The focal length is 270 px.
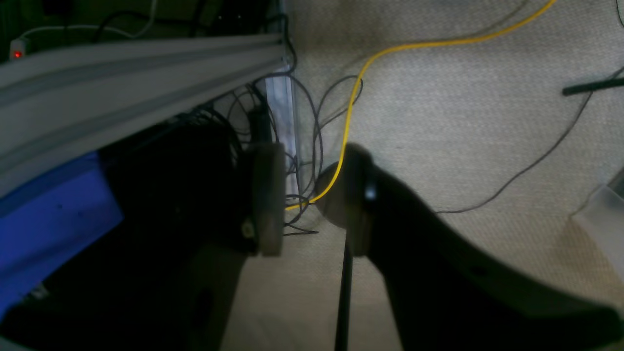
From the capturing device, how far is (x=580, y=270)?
76.8 centimetres

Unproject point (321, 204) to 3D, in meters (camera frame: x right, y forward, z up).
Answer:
(0.027, 0.781, -0.085)

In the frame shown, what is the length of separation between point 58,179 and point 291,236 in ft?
2.46

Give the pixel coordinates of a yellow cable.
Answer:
[350,107]

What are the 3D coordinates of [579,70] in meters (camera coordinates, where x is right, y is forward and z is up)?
(0.525, 0.516, 0.208)

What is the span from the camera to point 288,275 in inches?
38.26

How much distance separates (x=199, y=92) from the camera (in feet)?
0.88

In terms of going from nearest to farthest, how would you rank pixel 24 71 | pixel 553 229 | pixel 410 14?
pixel 24 71, pixel 410 14, pixel 553 229

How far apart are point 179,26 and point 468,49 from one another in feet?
2.03

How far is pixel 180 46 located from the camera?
24.3 cm

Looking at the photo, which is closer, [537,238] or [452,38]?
[452,38]

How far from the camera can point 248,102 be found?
0.64 meters

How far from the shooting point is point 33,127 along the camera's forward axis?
0.466ft

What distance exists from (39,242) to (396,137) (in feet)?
2.08

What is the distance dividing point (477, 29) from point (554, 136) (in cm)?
30.7

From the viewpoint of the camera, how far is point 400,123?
63.1cm

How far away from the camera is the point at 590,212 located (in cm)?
66.5

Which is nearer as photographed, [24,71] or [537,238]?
[24,71]

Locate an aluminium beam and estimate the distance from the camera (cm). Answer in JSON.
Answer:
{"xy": [121, 83], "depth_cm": 18.8}
